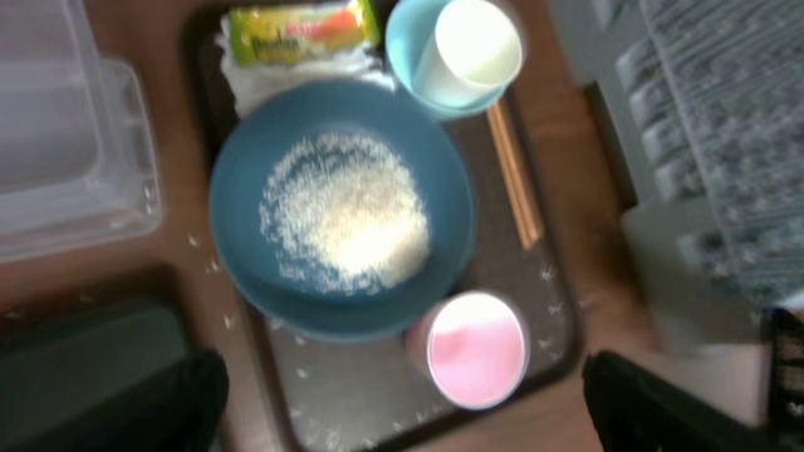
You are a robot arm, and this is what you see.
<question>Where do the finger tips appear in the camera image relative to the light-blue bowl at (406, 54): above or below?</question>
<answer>Below</answer>
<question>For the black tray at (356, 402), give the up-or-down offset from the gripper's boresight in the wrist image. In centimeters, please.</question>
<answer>Down 20.6 cm</answer>
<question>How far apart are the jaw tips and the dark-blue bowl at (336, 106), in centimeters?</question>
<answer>28.1 cm</answer>
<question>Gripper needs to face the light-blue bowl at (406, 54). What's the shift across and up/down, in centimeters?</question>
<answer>Right 0.1 cm, then up 5.0 cm</answer>
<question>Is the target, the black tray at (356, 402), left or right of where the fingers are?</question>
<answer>Left</answer>
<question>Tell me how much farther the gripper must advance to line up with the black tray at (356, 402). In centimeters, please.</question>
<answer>16.7 cm</answer>
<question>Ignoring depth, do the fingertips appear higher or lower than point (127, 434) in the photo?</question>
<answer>Higher</answer>
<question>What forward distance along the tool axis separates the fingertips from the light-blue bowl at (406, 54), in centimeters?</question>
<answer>32.5 cm</answer>
